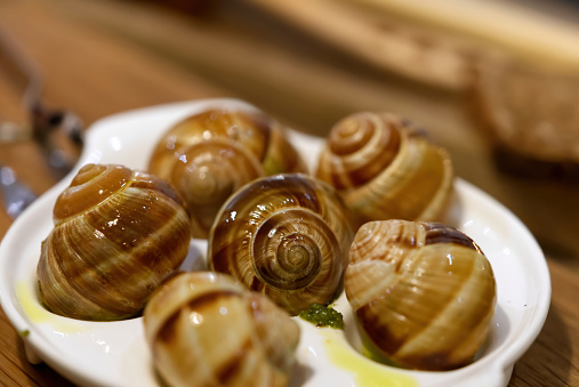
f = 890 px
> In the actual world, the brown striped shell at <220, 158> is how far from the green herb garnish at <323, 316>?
51 mm
